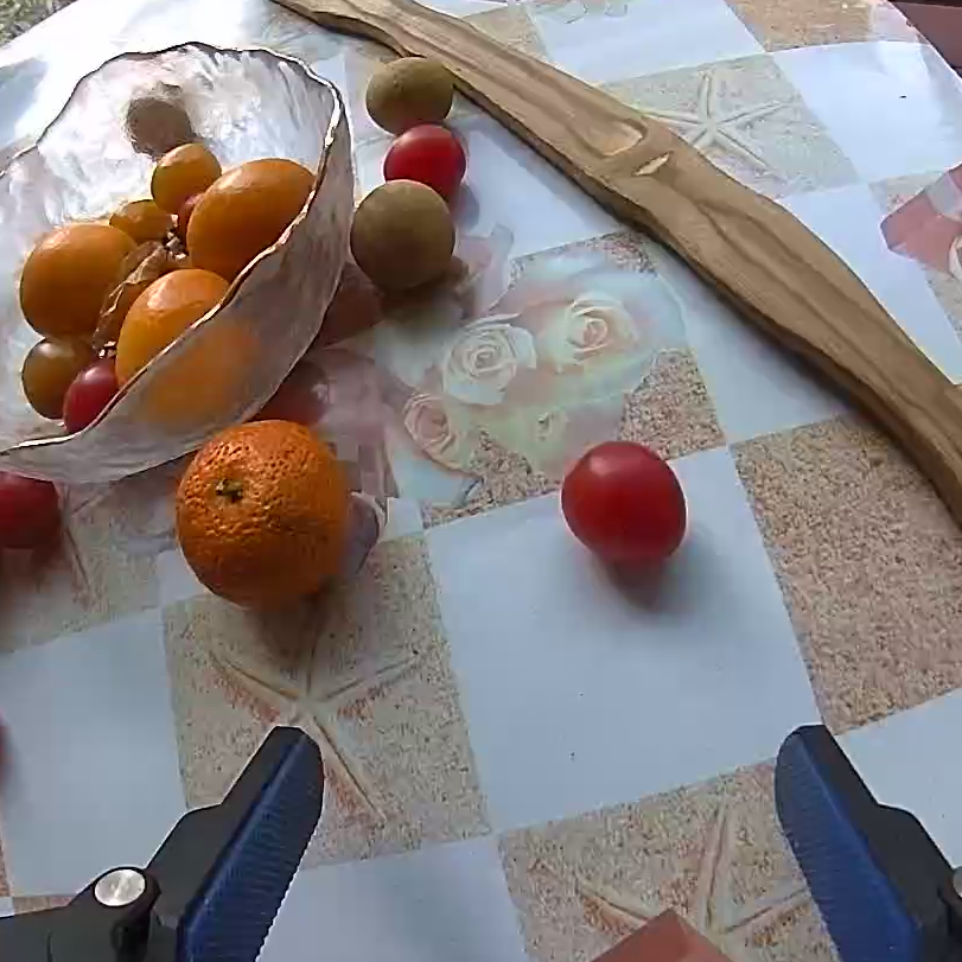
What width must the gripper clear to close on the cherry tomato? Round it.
about 1 inch

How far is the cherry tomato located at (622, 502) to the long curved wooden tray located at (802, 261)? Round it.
about 3 inches

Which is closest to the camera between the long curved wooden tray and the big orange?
the big orange

